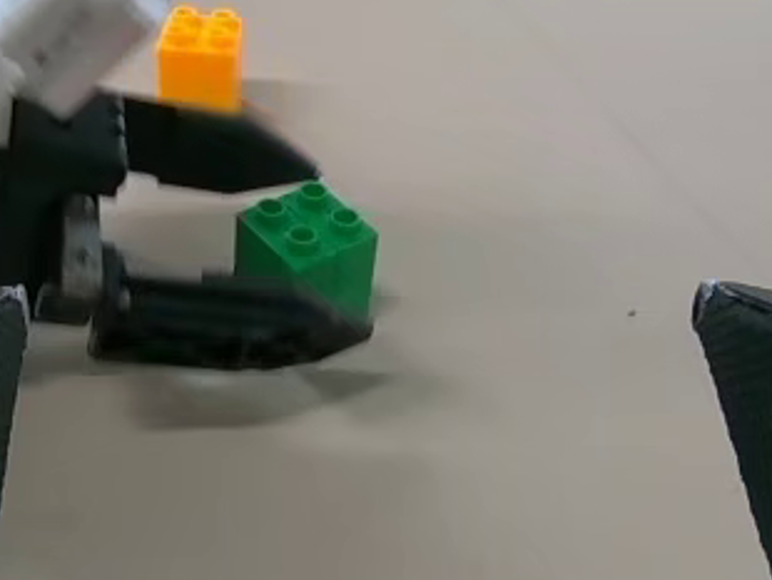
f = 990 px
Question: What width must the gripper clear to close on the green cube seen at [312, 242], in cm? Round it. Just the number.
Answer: 4

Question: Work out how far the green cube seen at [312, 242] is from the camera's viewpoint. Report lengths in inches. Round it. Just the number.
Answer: 11

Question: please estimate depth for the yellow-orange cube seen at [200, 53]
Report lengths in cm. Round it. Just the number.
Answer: 36

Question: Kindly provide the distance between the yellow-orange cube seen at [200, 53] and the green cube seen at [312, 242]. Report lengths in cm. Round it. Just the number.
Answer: 12

